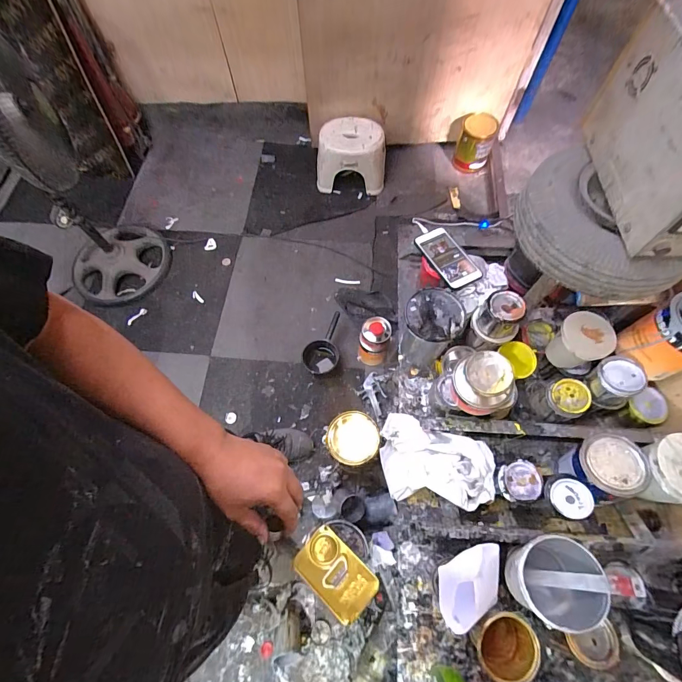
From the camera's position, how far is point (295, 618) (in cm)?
107.4

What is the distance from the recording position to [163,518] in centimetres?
32.0

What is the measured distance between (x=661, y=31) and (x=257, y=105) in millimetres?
2032

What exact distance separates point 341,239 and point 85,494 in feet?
5.22

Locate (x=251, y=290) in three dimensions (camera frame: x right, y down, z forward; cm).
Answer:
(-37.8, -21.2, 157.4)

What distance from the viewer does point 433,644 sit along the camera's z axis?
0.64m

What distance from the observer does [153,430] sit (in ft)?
1.31

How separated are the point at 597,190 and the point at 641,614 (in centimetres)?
60.9

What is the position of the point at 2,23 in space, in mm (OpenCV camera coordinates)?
(-1246, -1170, 1369)

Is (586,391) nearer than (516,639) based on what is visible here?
No

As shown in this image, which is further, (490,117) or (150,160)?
(150,160)

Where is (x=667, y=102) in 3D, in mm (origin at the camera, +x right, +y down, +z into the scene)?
(344, -251, 392)

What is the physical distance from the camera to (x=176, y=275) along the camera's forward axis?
162.1cm

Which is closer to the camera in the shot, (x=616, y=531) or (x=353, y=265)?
(x=616, y=531)

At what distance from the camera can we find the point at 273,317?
5.054 feet

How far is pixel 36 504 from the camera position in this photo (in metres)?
0.23

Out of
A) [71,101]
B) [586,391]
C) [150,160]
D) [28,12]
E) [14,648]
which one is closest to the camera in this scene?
[14,648]

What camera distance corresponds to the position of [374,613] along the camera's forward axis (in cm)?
110.7

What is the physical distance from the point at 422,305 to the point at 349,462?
56.7 cm

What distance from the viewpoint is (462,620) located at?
22.64 inches

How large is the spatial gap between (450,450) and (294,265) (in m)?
1.19

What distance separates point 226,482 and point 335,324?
1.08 m

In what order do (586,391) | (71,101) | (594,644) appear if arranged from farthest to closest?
(71,101) → (586,391) → (594,644)
